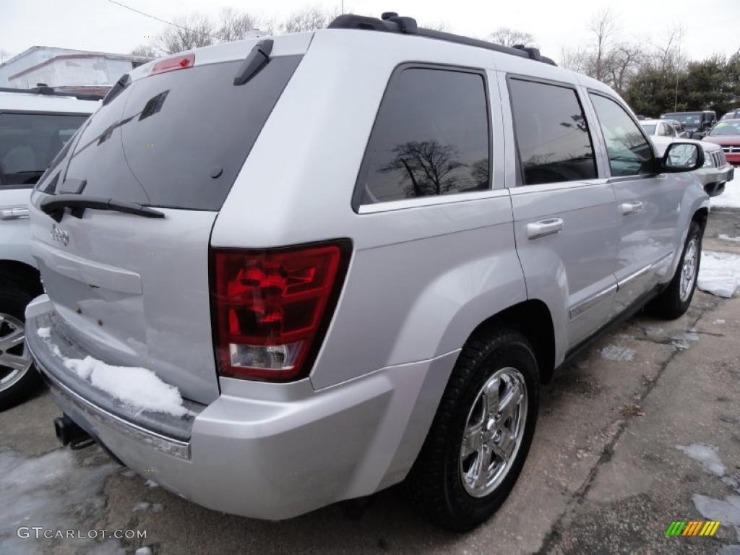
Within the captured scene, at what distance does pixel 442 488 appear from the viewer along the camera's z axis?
1.89 metres

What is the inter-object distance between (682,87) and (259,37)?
41467 millimetres

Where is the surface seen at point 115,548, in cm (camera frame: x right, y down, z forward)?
(-102, 108, 209)

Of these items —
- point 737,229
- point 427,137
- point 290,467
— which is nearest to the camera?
point 290,467

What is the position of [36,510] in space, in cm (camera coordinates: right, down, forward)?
(-148, 104, 231)

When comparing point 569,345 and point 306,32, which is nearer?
point 306,32

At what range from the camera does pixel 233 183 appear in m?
1.48

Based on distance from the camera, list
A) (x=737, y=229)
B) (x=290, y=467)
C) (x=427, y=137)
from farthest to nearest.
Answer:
(x=737, y=229)
(x=427, y=137)
(x=290, y=467)

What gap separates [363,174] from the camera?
5.15 feet

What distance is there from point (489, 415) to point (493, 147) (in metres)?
1.09

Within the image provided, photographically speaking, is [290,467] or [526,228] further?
[526,228]

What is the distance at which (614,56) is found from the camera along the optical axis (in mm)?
49906

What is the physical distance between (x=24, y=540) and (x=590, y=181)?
10.1 ft

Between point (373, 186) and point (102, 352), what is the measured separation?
3.87ft

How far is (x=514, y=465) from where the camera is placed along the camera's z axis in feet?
7.61

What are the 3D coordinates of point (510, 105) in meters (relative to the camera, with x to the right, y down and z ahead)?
(0.60, -0.74, 2.24)

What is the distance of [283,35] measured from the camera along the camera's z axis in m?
1.71

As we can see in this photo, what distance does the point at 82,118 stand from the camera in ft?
12.6

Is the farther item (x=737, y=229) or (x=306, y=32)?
(x=737, y=229)

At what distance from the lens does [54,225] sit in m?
2.02

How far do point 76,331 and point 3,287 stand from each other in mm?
1487

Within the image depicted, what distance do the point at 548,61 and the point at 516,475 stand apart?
2.21 metres

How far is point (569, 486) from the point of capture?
7.98ft
